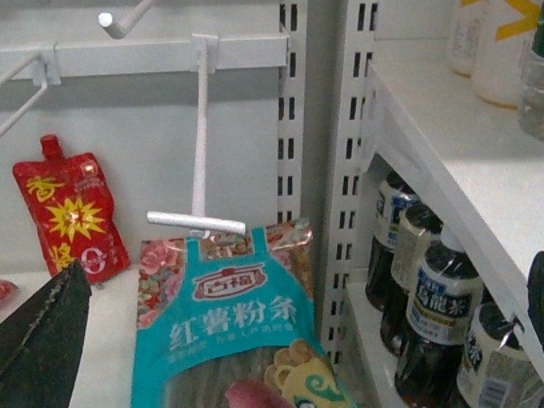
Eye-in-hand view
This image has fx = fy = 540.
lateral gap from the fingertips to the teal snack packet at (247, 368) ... Left by 0.017 metres
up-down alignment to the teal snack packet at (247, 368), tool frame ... Down by 0.298 metres
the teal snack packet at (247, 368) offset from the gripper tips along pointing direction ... 0.222 metres
